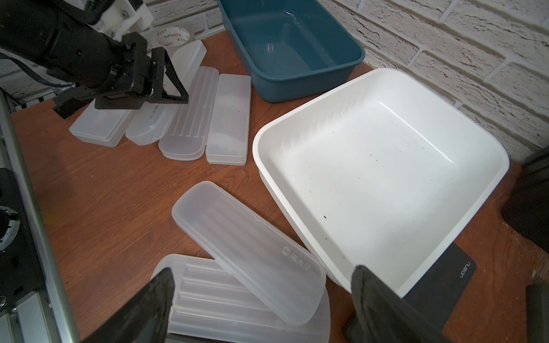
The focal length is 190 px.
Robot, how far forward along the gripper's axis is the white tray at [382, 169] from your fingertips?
9.3 inches
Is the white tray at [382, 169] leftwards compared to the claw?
no
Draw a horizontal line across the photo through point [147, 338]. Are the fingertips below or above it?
above
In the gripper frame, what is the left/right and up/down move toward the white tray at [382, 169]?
7.9 inches right; 2.5 inches down
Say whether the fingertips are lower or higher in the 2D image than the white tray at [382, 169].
lower
